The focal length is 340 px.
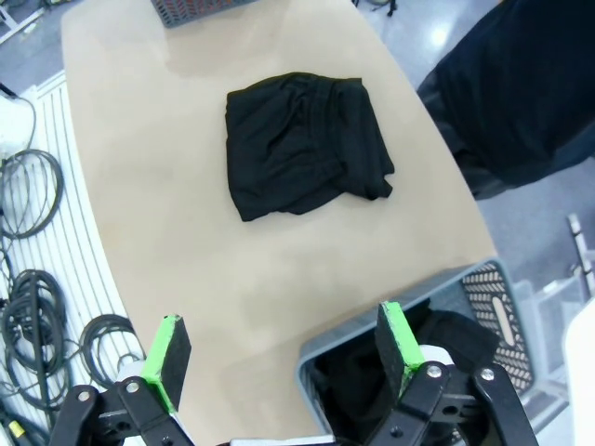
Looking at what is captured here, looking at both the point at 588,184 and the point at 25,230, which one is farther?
the point at 588,184

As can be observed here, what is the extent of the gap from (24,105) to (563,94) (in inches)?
46.41

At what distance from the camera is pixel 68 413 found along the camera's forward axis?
0.071 meters

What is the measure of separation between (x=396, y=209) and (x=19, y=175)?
2.851ft

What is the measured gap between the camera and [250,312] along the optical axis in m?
0.489

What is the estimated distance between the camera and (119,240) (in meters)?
0.494

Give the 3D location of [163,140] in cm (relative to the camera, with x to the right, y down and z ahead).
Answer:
(-22.1, -14.8, 51.7)

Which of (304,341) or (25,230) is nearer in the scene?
(304,341)

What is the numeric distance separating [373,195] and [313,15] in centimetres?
38.1

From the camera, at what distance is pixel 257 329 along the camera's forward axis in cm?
48.7

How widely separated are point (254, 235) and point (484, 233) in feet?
1.274

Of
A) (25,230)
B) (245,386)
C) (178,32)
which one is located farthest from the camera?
(25,230)

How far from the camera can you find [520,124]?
482mm

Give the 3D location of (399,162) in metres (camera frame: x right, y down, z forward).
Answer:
(0.167, -0.112, 0.530)

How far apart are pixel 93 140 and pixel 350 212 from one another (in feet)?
1.522

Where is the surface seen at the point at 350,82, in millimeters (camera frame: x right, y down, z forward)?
(88, -248, 526)

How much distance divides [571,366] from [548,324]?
1160 millimetres

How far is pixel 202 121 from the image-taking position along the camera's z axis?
1.719 feet

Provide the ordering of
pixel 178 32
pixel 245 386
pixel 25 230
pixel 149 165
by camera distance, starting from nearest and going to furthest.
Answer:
1. pixel 245 386
2. pixel 149 165
3. pixel 178 32
4. pixel 25 230

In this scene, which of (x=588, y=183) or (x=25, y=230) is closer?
(x=25, y=230)

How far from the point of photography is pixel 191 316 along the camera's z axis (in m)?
0.485

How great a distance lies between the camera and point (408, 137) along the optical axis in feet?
1.764

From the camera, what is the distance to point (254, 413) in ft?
1.538
